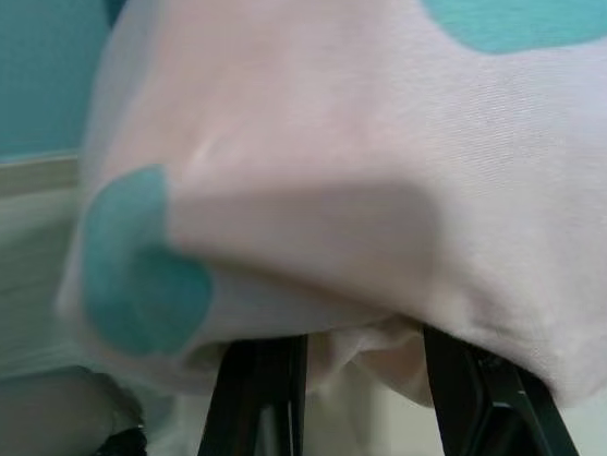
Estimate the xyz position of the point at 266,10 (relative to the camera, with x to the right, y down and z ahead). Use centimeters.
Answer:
(-0.6, -3.3, 6.6)

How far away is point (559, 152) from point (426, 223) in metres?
0.02

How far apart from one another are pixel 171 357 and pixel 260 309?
19 mm

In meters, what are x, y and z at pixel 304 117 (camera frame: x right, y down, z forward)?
(0.000, -0.015, 0.061)

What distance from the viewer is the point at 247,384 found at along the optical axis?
66 mm

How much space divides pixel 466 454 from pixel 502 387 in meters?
0.01

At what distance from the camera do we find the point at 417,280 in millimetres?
62

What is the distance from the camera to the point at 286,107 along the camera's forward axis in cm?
6.2

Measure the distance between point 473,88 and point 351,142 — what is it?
1.9 cm

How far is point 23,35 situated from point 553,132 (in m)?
0.61

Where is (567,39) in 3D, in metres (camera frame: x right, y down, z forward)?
(0.037, -0.026, 0.059)

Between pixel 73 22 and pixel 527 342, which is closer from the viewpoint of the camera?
pixel 527 342

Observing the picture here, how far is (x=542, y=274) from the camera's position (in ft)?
0.21

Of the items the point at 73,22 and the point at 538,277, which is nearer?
the point at 538,277

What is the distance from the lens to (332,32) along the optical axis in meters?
0.06

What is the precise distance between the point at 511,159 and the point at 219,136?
4.1cm

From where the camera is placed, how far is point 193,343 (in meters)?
0.07

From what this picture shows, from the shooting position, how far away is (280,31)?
65mm

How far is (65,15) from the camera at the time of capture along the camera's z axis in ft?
1.68

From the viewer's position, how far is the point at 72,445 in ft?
0.88
